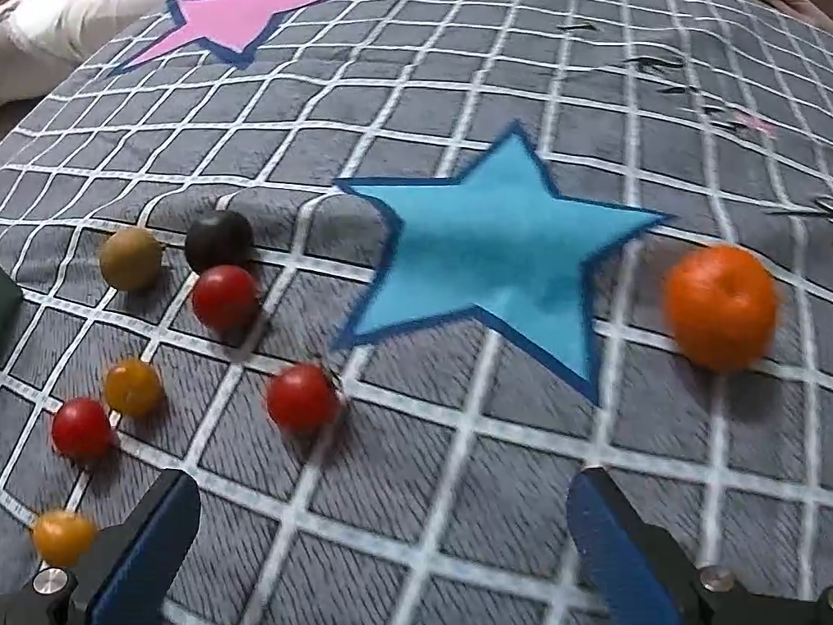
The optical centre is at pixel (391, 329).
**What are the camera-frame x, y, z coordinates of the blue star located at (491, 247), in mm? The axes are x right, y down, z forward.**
[38, -32, 170]

